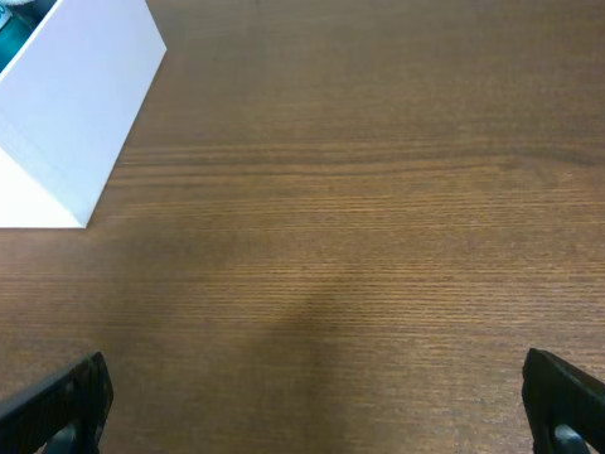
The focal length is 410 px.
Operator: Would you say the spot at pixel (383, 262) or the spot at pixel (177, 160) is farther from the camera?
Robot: the spot at pixel (177, 160)
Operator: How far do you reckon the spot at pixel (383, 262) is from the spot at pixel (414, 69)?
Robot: 0.163m
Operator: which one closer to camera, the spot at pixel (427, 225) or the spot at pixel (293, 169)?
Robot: the spot at pixel (427, 225)
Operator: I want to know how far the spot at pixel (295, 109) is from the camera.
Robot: 0.294m
